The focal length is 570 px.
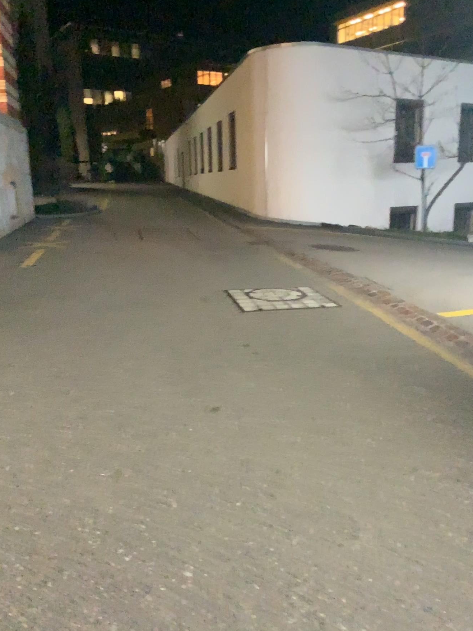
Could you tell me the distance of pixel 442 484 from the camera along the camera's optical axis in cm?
271

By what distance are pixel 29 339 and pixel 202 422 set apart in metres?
2.07

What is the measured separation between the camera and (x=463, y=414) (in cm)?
348

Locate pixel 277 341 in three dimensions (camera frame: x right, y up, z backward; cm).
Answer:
(34, -22, -475)

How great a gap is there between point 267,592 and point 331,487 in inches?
29.4

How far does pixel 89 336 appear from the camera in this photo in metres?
4.78

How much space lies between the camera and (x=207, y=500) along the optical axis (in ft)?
8.42

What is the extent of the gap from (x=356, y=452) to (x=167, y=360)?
1.79m

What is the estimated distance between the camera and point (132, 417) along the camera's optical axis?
3.39m

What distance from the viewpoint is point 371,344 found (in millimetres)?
4705

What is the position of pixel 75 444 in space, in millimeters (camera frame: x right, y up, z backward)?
(-854, -684, -3057)

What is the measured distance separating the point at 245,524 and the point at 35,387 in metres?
2.00

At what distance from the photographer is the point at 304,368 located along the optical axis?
4.19 m

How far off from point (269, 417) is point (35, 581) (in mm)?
1668

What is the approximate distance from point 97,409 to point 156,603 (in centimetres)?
168

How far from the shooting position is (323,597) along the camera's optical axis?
200 centimetres

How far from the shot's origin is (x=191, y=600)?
6.52ft

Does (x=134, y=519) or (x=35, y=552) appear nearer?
(x=35, y=552)

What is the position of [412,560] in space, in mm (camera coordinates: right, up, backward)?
(676, -939, -2197)
